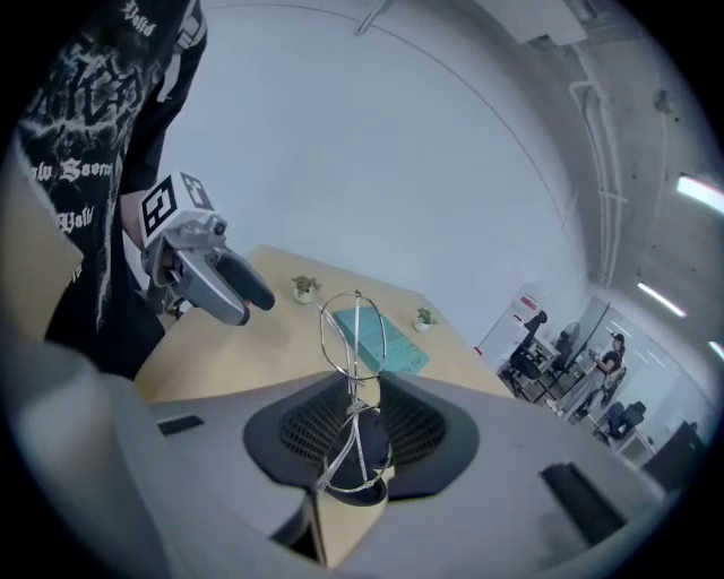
Prompt: What's the depth of pixel [291, 316] in this frame? Round it.
Response: ~42 cm

Prompt: Camera-to-pixel [511, 250] range? Round it.
Response: ~122 cm

Prompt: In this photo, does pixel [325, 273] lie less than 110 cm from the point the shot was taken from? (Y/N)
Response: Y

Prompt: Which is farther from the spot the photo was taken from, pixel [223, 224] or pixel [415, 334]?
Response: pixel [415, 334]

Prompt: How far is pixel [511, 250] to pixel [274, 329]? Round it.
Response: ~181 cm

Prompt: Tell me how far into the scene pixel [476, 216] sits, measured from the camera. Round it.
Response: ~101 cm

Prompt: distance from pixel [325, 273] to pixel [476, 216]? Round it.
Response: ~108 cm

Prompt: Is the camera more than 20 cm away from pixel [274, 329]? (Y/N)
Response: Y

